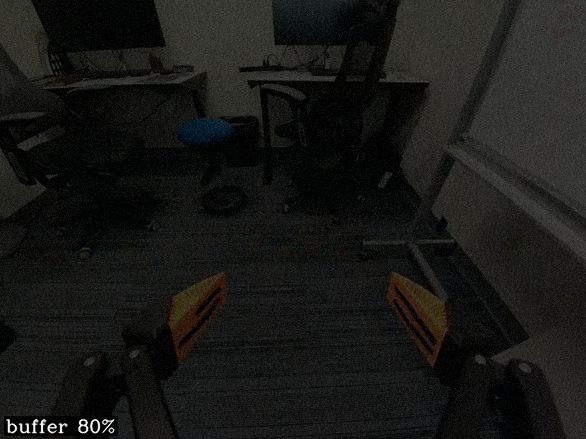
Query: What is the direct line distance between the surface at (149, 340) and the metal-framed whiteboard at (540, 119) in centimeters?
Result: Looks like 91.9 centimetres.
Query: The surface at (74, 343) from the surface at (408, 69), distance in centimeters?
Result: Around 275.1 centimetres.
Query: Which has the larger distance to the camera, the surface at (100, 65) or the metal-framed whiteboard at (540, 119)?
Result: The surface at (100, 65) is the more distant one.
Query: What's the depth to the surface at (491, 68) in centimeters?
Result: 69.8 centimetres.
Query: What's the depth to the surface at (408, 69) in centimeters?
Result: Approximately 177.8 centimetres.
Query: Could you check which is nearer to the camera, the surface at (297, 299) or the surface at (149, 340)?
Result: It looks like the surface at (149, 340) is nearer.
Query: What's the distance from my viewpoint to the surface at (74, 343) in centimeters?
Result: I'd estimate 91.6 centimetres.
